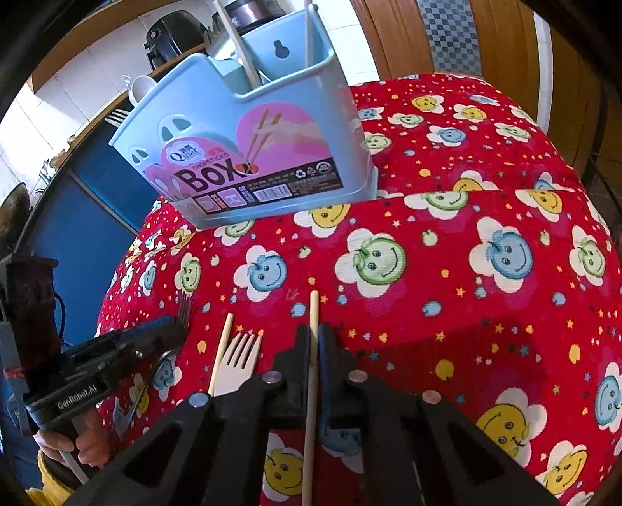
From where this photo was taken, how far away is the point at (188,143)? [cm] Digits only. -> 11.9
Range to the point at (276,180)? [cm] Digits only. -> 14.4
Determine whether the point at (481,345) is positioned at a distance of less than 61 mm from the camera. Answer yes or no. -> no
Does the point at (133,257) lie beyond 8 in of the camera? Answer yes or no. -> yes
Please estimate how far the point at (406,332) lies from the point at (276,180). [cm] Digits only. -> 11.7
